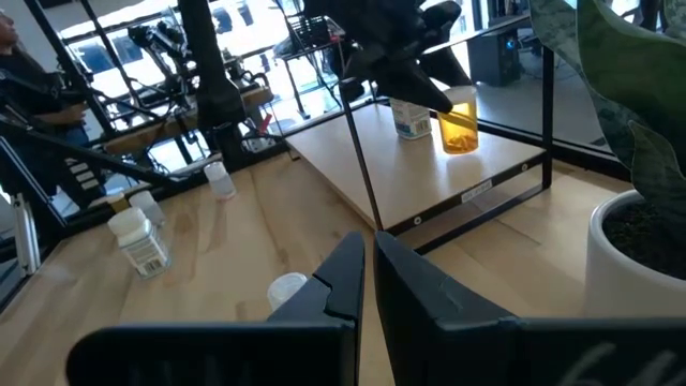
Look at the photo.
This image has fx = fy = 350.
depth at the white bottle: 17 inches
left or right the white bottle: right
